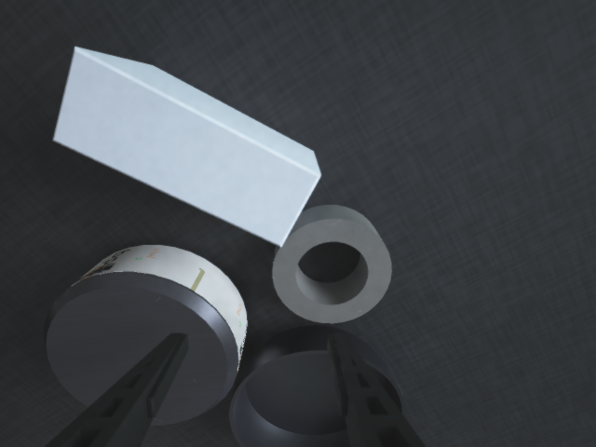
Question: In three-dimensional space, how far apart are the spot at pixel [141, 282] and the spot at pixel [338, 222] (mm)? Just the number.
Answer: 82

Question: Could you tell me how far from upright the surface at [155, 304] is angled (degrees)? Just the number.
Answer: 90

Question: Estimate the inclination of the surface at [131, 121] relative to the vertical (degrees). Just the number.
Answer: 90

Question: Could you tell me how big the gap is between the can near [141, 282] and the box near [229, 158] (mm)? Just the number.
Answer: 42

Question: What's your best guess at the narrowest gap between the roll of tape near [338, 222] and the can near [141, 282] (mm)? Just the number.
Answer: 22

